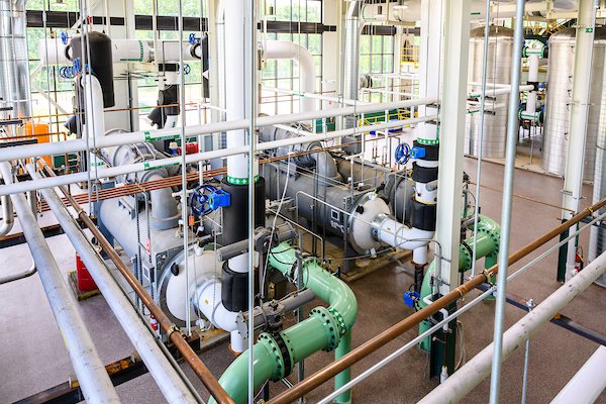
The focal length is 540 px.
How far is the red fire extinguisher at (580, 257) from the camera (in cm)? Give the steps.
Edge pixels: (579, 246), (578, 272)
Real span ≈ 29.8 cm
Span in pixels = √((579 − 578)² + (272 − 246)²) = 26 px
Distance = focal length × real span ÷ span in pixels = 540 × 29.8 ÷ 26 = 618.9 cm
